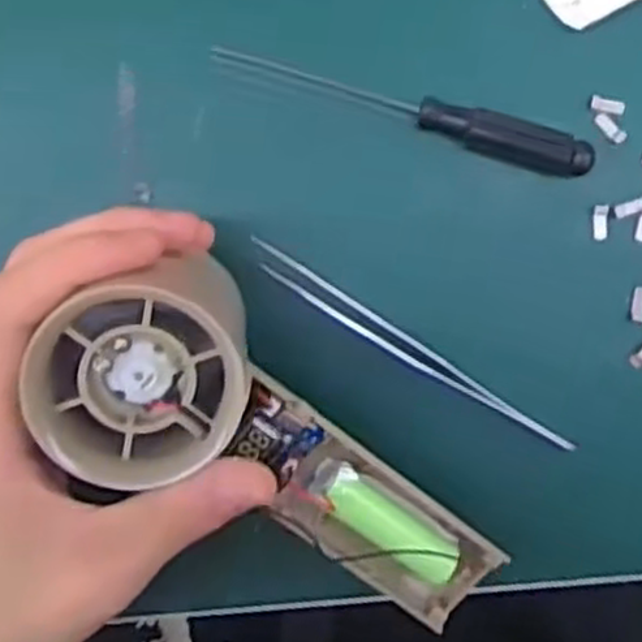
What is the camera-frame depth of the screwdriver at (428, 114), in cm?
32.8
